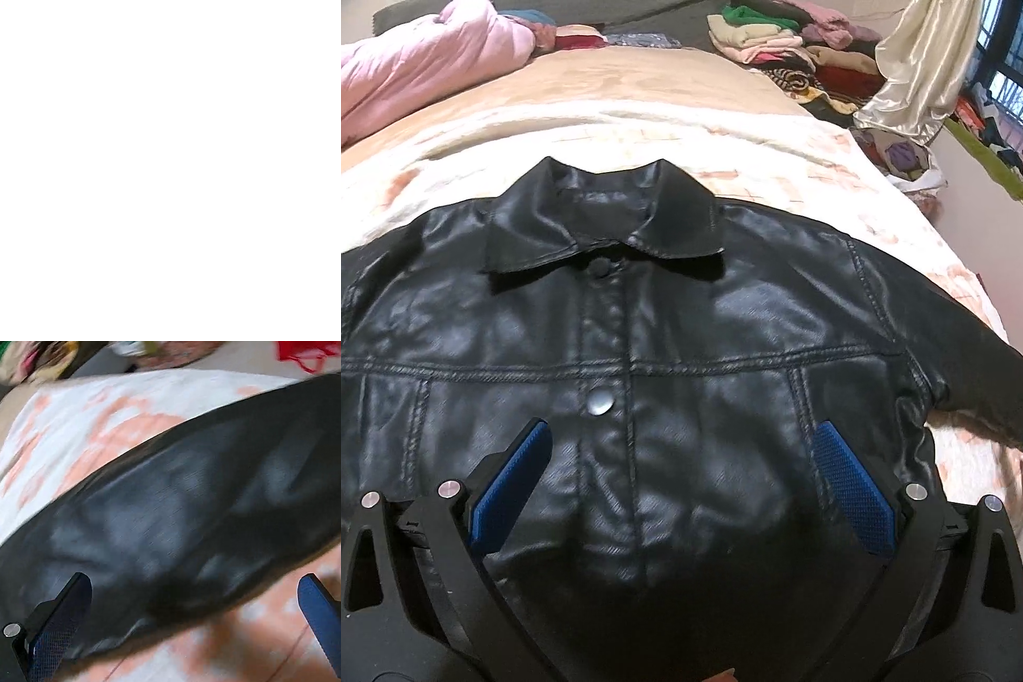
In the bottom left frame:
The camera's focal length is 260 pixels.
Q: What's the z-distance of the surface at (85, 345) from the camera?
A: 117.6 centimeters
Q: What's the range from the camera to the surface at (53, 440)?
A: 33.6 centimeters
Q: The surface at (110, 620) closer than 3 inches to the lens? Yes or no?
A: no
